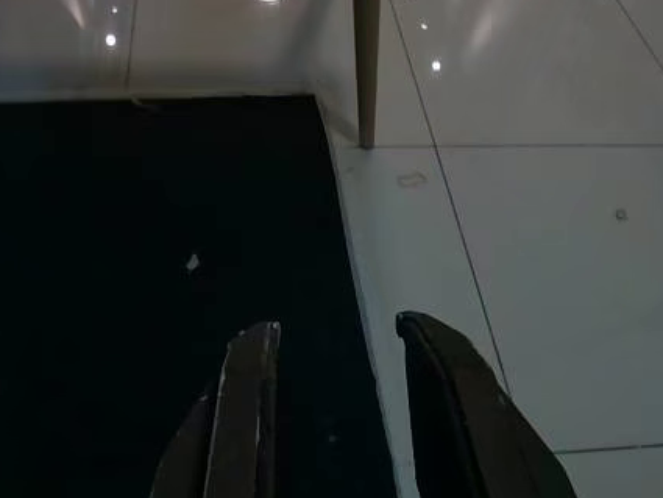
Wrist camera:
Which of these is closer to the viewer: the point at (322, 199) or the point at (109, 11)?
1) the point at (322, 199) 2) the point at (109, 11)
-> 1
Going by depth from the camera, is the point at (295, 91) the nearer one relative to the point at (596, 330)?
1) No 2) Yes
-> 1
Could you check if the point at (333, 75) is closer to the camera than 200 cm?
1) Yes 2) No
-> 1
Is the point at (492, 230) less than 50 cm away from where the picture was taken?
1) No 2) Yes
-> 1
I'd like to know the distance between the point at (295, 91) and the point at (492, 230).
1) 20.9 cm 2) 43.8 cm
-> 2
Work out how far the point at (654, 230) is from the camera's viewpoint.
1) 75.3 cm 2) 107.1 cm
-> 2
